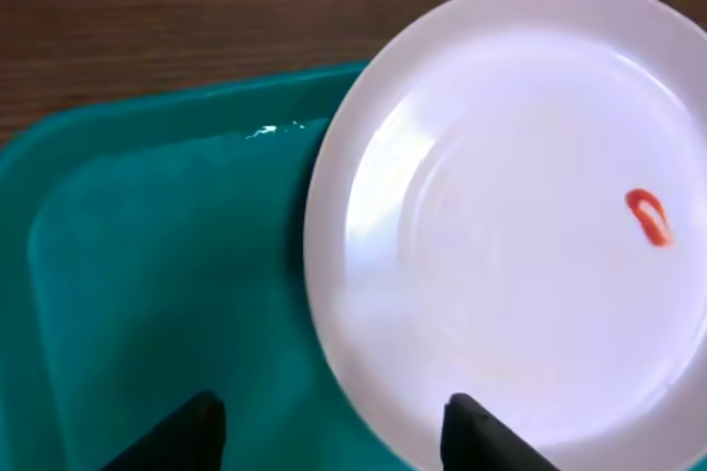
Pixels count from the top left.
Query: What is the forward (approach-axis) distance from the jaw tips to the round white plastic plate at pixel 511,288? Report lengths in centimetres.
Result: 9.1
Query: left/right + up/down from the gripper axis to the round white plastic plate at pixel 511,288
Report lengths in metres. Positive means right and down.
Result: [+0.073, +0.022]
